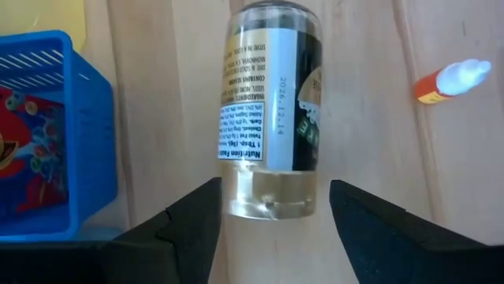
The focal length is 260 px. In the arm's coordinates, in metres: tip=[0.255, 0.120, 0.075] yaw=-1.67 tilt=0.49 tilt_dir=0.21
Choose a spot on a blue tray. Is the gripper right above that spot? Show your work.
Blue tray: at (55, 150)
Going straight down, the gripper lands at: (279, 187)
Offset right in the image ≈ -0.157 m
Offset up in the image ≈ 0.024 m
Image right, in the arm's axes = (cos(yaw), sin(yaw)) = (cos(-1.67), sin(-1.67)) = (-0.099, -0.995)
Image up, in the arm's axes = (-sin(yaw), cos(yaw)) = (0.995, -0.099)
Move = offset right * image right + offset up * image up = -0.157 * (-0.099, -0.995) + 0.024 * (0.995, -0.099) = (0.039, 0.154) m
Goal = tip + move = (0.255, 0.120) + (0.039, 0.154) = (0.294, 0.274) m
Length of the move = sqrt(0.039^2 + 0.154^2) = 0.159 m
Lined up (within 0.02 m)? 0.159 >= 0.02, so no
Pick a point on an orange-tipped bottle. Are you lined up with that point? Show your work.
Orange-tipped bottle: at (453, 81)
Going straight down, the gripper lands at: (279, 187)
Offset right in the image ≈ 0.099 m
Offset up in the image ≈ 0.058 m
Image right, in the arm's axes = (cos(yaw), sin(yaw)) = (cos(-1.67), sin(-1.67)) = (-0.099, -0.995)
Image up, in the arm's axes = (-sin(yaw), cos(yaw)) = (0.995, -0.099)
Move = offset right * image right + offset up * image up = 0.099 * (-0.099, -0.995) + 0.058 * (0.995, -0.099) = (0.048, -0.104) m
Goal = tip + move = (0.255, 0.120) + (0.048, -0.104) = (0.303, 0.016) m
Length of the move = sqrt(0.048^2 + (-0.104)^2) = 0.115 m
Lined up (within 0.02 m)? 0.115 >= 0.02, so no
